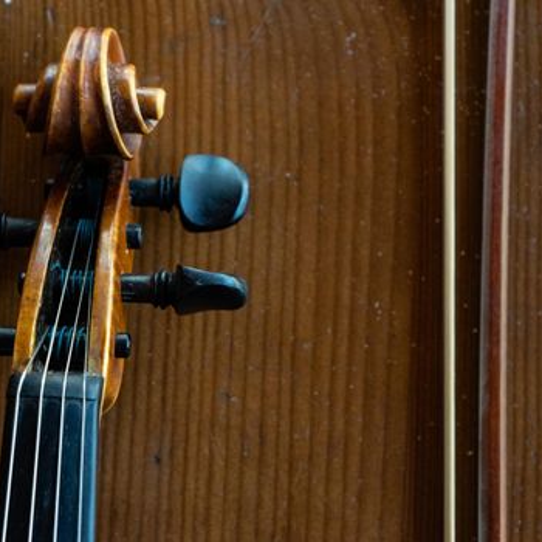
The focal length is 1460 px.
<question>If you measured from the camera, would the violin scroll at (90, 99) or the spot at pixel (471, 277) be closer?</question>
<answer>the violin scroll at (90, 99)</answer>
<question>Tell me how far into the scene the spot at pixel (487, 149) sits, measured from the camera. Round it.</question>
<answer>47cm or so.</answer>
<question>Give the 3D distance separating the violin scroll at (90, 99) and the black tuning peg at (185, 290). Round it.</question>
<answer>Somewhere around 6cm.</answer>
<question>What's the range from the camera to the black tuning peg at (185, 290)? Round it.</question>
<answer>It's roughly 41cm from the lens.</answer>
